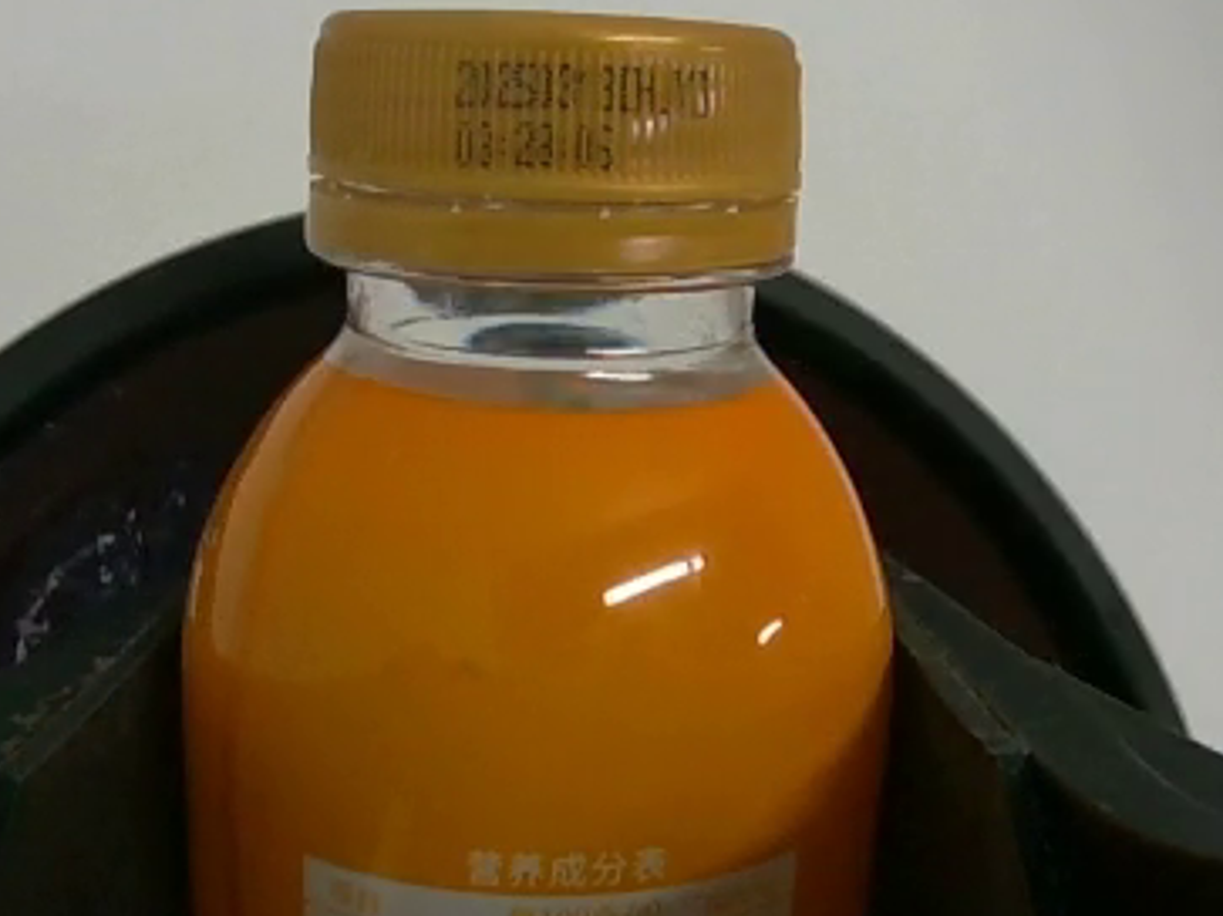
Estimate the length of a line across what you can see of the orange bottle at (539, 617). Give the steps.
Real size ~ 5.8 cm
Opposite edges: (190, 617), (887, 617)
Size in the image = 887 - 190 = 697 px
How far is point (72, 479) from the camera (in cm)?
17.0
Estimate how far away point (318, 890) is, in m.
0.100
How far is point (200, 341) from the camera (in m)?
0.161
